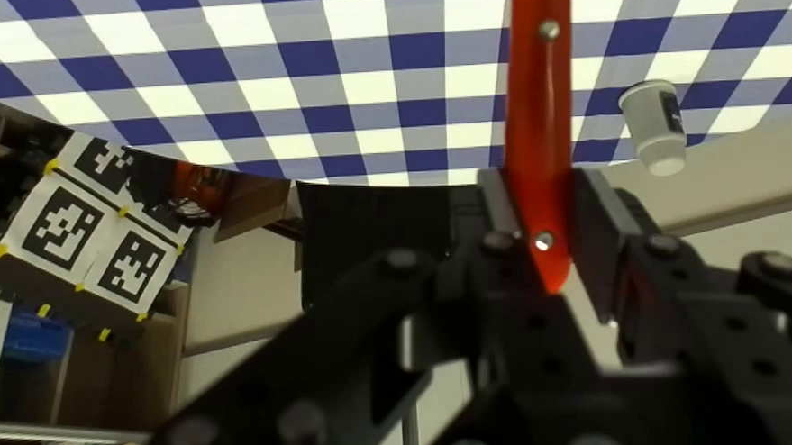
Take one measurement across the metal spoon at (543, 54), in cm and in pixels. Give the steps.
Physical span ≈ 1.4 cm
Endpoints: (509, 54), (570, 54)
Apparent span = 570 − 509 = 61 px
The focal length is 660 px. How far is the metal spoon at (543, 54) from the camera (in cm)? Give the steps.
Distance from the camera = focal length × physical span / apparent span = 660 × 1.4 / 61 = 15.1 cm
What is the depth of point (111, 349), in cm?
238.8
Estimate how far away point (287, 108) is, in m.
0.548
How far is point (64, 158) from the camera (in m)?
1.783
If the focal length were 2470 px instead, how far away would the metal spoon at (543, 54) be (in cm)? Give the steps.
Distance from the camera = focal length × physical span / apparent span = 2470 × 1.4 / 61 = 56.7 cm
